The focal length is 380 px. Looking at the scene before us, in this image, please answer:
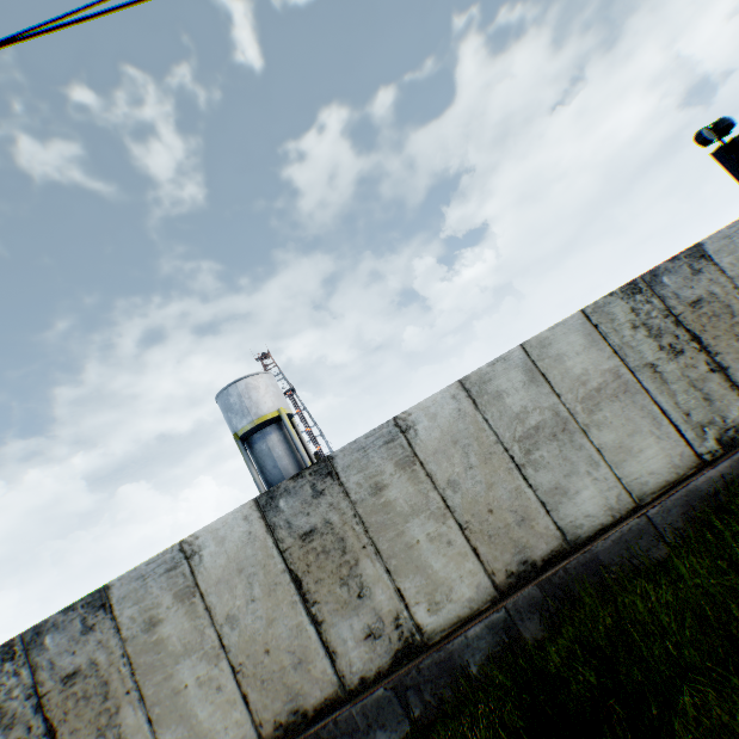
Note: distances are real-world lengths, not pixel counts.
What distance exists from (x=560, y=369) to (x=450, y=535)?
314 cm

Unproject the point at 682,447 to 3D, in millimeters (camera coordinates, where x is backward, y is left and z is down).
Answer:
(-5843, -4732, 1189)

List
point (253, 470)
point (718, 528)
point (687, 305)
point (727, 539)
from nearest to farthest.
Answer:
point (727, 539) → point (718, 528) → point (687, 305) → point (253, 470)

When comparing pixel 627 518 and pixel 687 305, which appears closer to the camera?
pixel 627 518

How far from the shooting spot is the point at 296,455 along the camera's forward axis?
940 inches

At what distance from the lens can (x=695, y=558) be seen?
460cm

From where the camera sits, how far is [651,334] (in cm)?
633

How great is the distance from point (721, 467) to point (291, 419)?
23.7 m

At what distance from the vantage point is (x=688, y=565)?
184 inches

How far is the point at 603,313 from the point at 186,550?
7.58 metres

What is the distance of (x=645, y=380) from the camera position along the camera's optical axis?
6.13 m

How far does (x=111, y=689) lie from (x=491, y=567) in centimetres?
548

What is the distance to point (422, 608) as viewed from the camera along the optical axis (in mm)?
5320

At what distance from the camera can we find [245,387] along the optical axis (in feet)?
79.2

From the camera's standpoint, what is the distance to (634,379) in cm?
614

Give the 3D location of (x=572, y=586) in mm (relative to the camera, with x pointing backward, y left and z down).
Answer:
(-5327, -2816, 3037)

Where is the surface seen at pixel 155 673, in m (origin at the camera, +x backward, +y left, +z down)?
(-5.16, 2.94, 4.19)

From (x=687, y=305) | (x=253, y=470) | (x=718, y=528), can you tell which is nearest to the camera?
(x=718, y=528)

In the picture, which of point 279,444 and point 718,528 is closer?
point 718,528

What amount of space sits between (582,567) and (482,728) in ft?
8.92

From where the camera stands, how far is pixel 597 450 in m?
5.85

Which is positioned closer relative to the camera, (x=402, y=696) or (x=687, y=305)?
(x=402, y=696)

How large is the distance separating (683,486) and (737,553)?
1272 millimetres
